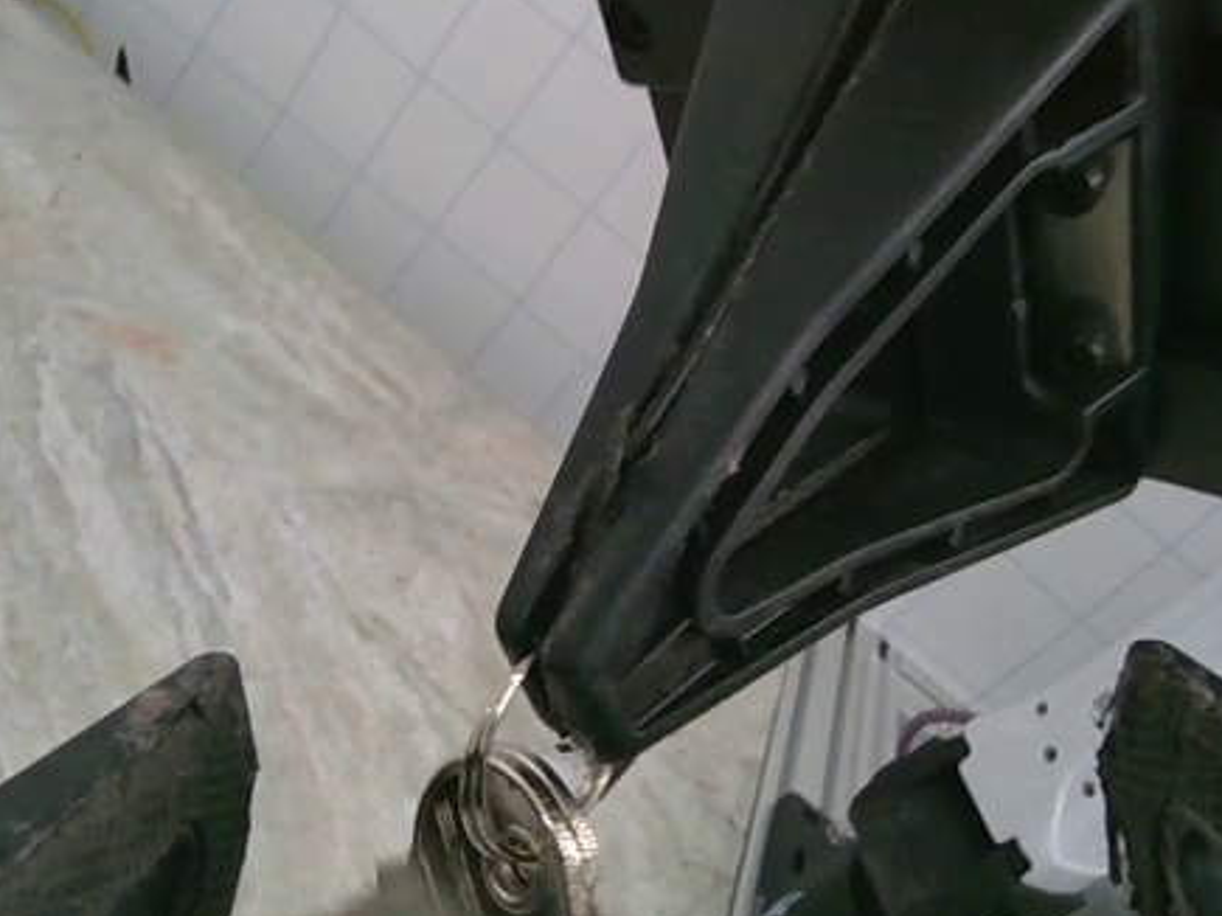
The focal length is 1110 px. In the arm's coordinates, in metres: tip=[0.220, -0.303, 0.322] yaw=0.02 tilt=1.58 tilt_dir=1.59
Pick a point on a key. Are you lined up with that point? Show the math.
Key: pixel (515, 878)
Where the gripper would land if it went straight down: (678, 710)
Gap right in the picture: about -0.008 m
Gap up in the picture: about -0.013 m
Picture right, in the arm's axes = (cos(yaw), sin(yaw)) = (cos(0.02), sin(0.02)) = (1.000, 0.020)
Picture up, in the arm's axes = (-sin(yaw), cos(yaw)) = (-0.020, 1.000)
Move = gap right * picture right + gap up * picture up = -0.008 * (1.000, 0.020) + (-0.013) * (-0.020, 1.000) = (-0.008, -0.013) m
Target = tip + move = (0.220, -0.303) + (-0.008, -0.013) = (0.212, -0.316) m
Length of the move = sqrt((-0.008)^2 + (-0.013)^2) = 0.015 m
Lined up (within 0.02 m)? 0.015 < 0.02, so yes
